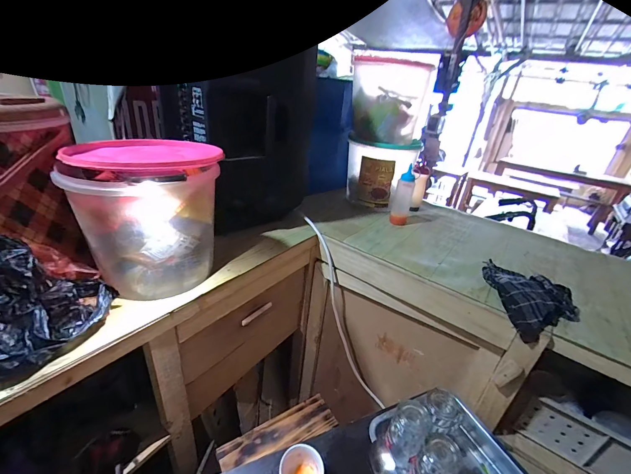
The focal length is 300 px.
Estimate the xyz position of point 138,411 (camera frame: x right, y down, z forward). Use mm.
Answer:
(-389, 384, 654)

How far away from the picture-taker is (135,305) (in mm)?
542

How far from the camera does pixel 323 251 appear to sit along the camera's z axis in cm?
86.9

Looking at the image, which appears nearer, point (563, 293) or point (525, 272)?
point (563, 293)

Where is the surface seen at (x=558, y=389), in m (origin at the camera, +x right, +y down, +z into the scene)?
(0.645, 0.405, 0.789)

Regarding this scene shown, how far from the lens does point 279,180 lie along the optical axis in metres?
0.823

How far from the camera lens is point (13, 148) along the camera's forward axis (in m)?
0.453

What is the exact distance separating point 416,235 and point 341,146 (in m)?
0.481

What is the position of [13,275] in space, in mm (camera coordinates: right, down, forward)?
(-448, 57, 440)

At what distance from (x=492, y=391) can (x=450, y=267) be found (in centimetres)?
29.9

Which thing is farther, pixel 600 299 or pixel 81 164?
pixel 600 299

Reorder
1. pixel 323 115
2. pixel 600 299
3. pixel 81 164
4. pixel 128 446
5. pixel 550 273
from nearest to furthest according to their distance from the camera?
1. pixel 81 164
2. pixel 128 446
3. pixel 600 299
4. pixel 550 273
5. pixel 323 115

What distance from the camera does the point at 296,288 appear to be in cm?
91.3

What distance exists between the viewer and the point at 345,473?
0.594 meters

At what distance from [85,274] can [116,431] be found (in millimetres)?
345

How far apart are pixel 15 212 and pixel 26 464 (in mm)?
443

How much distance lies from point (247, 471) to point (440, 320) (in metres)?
0.530

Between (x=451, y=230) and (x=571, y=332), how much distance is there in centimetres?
43.4

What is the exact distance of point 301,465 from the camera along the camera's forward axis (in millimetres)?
597

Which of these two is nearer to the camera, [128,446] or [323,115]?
[128,446]

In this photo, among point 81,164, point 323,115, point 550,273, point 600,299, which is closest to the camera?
point 81,164

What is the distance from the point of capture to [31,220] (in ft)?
1.636

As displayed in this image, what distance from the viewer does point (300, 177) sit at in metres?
0.872
